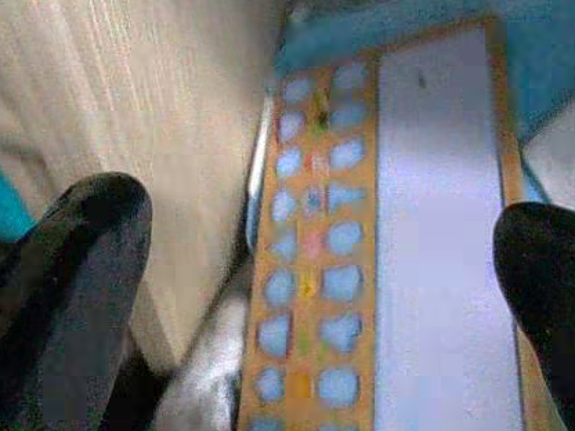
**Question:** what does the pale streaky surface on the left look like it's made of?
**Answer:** Wood or wood-look laminate

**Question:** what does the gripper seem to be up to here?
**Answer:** Possibly reaching for the flat board

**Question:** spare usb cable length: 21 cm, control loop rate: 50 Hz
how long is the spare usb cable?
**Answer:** The spare usb cable is 21 cm long.

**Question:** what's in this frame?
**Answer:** Two dark gripper fingers sit either side of a flat orange-brown board with two columns of pale cutout shapes and a plain whitish panel, next to a light wood-grain surface.

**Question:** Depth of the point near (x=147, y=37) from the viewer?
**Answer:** 23.3 centimetres

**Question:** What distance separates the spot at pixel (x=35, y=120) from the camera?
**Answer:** 22.2 centimetres

